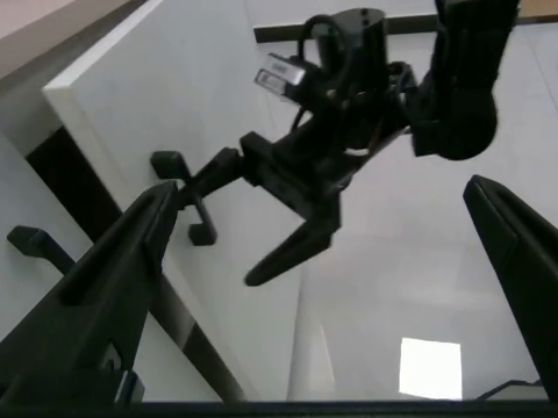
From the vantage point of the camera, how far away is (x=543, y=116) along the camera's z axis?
123.5cm

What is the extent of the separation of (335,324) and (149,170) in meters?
0.680

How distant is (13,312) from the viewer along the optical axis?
27.6 centimetres

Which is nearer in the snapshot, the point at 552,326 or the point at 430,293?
the point at 552,326

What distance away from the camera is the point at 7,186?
10.66 inches

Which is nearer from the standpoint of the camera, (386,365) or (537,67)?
(386,365)

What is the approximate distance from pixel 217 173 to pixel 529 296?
27.1 centimetres

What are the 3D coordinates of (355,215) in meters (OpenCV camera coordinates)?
(0.220, 0.019, 1.098)

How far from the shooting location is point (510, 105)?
129.4cm

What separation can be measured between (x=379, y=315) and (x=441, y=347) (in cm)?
14.8

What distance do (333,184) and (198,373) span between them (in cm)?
34.9

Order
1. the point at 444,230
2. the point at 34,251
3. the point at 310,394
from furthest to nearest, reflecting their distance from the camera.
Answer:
the point at 444,230, the point at 310,394, the point at 34,251

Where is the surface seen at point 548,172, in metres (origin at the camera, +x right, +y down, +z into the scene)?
(0.768, -0.105, 1.049)

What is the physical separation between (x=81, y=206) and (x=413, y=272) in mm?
812

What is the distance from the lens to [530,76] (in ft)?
4.667

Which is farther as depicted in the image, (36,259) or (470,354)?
(470,354)

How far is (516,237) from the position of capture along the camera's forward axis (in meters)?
0.101

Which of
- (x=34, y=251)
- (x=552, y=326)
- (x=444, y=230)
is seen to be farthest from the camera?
(x=444, y=230)

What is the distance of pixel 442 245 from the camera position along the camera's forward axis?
99.0 centimetres

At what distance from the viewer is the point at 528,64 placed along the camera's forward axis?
148.9 cm

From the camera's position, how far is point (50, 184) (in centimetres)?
30.2

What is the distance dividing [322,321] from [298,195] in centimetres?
63.3

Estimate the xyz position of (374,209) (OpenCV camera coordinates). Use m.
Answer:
(0.281, 0.002, 1.111)
